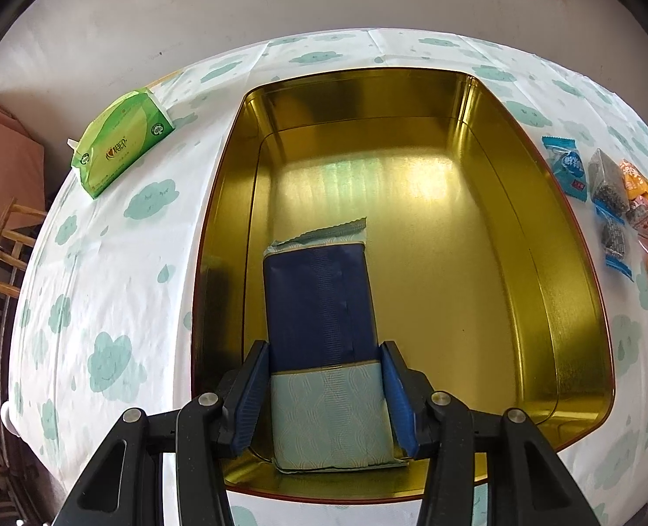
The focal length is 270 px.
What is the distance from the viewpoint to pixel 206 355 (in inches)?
3.71

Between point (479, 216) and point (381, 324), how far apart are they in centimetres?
9.5

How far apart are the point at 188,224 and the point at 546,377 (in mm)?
256

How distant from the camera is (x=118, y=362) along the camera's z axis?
144 millimetres

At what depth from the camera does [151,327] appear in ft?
0.49

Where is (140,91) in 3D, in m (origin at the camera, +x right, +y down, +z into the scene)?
(-0.225, -0.218, 0.224)

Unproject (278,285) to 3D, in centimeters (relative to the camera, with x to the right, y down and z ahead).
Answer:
(-2.1, 1.1, 12.6)

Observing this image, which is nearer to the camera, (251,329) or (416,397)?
(416,397)

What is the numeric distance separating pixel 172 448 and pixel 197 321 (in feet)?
0.16

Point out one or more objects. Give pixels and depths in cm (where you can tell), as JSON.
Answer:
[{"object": "cloud-print tablecloth", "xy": [122, 288], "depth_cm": 16.9}, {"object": "green tissue pack", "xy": [122, 142], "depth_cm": 21.4}, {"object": "gold tin", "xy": [559, 288]}, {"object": "blue packet", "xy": [323, 314], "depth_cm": 11.7}]

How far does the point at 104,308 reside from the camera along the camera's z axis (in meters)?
0.17

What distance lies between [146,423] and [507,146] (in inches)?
8.99

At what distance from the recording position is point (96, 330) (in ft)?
0.52

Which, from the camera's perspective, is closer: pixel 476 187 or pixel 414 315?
pixel 414 315

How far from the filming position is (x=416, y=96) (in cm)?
17.2

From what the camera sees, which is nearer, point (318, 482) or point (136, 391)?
point (318, 482)

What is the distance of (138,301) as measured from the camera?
161 mm

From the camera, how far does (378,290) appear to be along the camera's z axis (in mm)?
139
